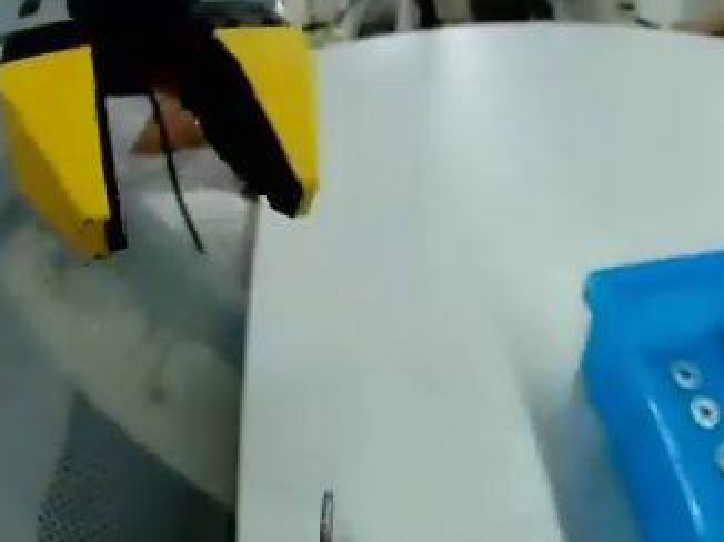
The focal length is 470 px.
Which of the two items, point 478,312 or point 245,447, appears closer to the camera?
point 245,447

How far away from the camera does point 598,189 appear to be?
301 mm

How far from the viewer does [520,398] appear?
0.195m

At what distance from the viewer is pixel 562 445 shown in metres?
0.175

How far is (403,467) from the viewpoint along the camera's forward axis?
180 mm

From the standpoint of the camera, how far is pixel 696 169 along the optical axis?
0.309 meters

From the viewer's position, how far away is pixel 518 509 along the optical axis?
15.9cm

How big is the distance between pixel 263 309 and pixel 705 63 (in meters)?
0.702

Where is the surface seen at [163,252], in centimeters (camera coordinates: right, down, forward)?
(-10.9, -1.3, 24.4)

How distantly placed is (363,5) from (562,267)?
2.033 metres

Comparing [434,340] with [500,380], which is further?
[434,340]

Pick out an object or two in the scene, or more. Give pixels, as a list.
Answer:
- thin metal tweezers [325, 534]

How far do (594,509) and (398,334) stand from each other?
125 mm

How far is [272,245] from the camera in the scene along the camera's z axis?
0.305 meters

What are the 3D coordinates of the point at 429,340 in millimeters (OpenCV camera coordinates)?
(33, 34, 227)

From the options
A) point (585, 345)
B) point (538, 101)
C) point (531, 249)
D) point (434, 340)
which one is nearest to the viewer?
point (585, 345)

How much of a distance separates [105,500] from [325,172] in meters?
0.278

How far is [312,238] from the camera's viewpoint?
11.93 inches
